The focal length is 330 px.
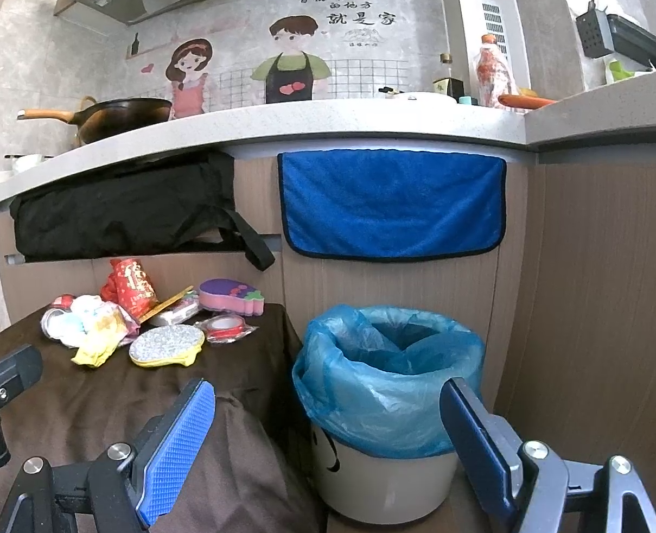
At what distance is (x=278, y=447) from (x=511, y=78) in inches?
33.99

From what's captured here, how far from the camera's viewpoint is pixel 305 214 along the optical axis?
50.7cm

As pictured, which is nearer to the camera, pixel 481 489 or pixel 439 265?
pixel 481 489

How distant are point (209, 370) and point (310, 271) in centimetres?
24.2

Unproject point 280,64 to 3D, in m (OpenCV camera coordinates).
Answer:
(-0.159, -0.686, 0.975)

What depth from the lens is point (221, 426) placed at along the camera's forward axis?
27.2cm

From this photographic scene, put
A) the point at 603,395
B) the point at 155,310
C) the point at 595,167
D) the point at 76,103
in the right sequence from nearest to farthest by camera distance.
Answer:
1. the point at 603,395
2. the point at 595,167
3. the point at 155,310
4. the point at 76,103

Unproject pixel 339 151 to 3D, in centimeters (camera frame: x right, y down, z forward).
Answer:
(1.7, -17.7, 49.1)

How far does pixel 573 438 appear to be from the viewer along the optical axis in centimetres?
29.7

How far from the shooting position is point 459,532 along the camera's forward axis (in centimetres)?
35.9

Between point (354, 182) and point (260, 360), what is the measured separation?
28.8 centimetres

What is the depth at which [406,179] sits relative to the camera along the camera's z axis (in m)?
0.483

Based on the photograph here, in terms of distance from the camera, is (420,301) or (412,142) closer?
(412,142)

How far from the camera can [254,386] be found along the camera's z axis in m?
0.359

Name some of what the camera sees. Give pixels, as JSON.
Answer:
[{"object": "blue liner", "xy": [389, 363]}, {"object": "wood panel wall", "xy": [655, 330]}]

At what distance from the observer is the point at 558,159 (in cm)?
39.6

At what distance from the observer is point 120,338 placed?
0.384 m

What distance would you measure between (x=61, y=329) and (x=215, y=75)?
0.986 meters
